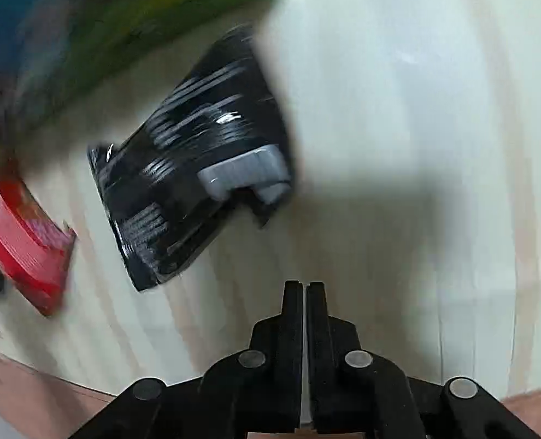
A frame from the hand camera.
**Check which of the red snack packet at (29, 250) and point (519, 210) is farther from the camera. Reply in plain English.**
The red snack packet at (29, 250), I'd say.

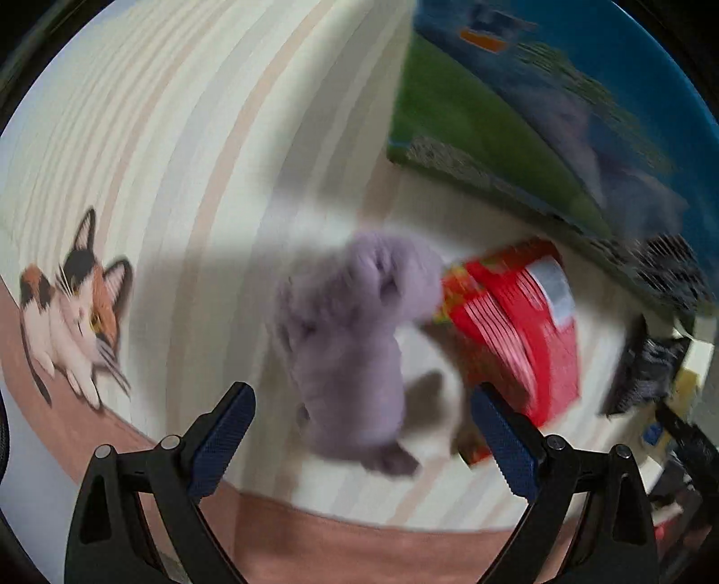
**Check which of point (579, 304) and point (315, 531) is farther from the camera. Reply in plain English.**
Point (315, 531), I'd say.

